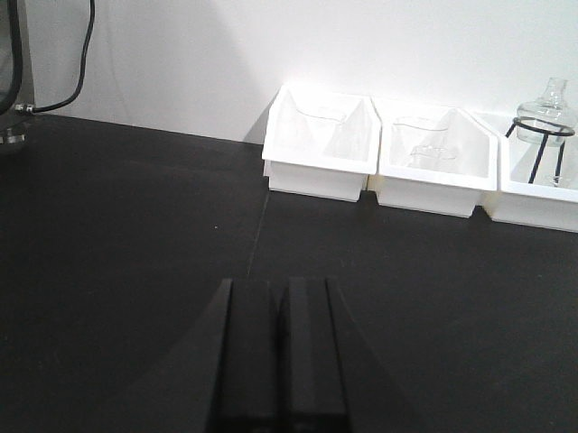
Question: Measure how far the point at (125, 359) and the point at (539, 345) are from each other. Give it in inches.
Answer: 13.5 in

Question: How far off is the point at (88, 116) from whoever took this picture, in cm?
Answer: 81.8 cm

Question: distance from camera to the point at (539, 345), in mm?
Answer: 390 mm

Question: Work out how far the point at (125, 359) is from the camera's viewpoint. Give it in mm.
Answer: 325 mm

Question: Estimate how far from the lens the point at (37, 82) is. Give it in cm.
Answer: 79.4 cm

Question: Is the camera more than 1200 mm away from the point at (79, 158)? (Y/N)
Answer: N

